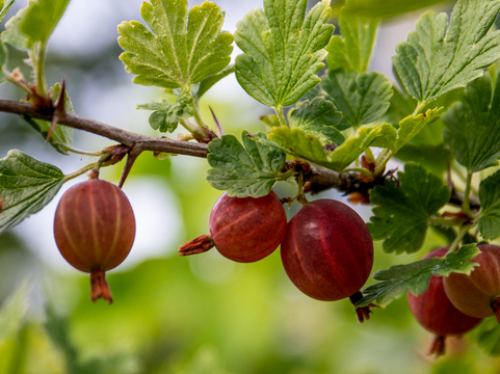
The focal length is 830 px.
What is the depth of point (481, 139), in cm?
17.3
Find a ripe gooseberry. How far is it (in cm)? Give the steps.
Position in the image: (95, 231)
Opposite edges: (90, 179), (99, 298)
Size in the image = sqrt((99 - 90)^2 + (298 - 179)^2) = 119 px
Real size: about 2.4 cm
Distance = focal length * real size / size in the image = 830 * 2.4 / 119 = 16.7 cm
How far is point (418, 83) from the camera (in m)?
0.17
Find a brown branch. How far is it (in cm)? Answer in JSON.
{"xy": [309, 170], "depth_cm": 17.2}
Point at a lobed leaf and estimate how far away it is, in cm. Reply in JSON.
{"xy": [283, 44], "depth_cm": 17.1}
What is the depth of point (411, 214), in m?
0.17
